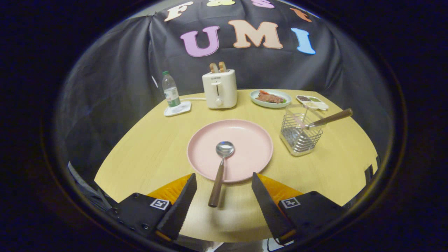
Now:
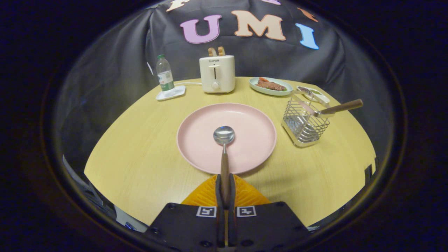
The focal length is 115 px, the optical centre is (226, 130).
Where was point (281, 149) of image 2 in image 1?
[278, 159]
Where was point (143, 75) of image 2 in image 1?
[149, 89]
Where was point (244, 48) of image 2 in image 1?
[243, 59]
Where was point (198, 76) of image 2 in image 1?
[202, 91]
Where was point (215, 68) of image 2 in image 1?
[217, 85]
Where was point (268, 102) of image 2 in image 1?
[268, 115]
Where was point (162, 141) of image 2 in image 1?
[173, 155]
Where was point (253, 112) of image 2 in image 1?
[253, 127]
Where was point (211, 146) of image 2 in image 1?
[217, 159]
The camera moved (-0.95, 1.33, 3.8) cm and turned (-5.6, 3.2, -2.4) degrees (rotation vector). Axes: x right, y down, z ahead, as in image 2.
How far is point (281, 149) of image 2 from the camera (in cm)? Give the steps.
Match in image 1: (278, 159)
Lens distortion: too large to triangulate
Depth: about 21.6 cm
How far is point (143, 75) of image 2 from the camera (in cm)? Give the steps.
Match in image 1: (149, 89)
Lens distortion: too large to triangulate
Depth: about 60.9 cm
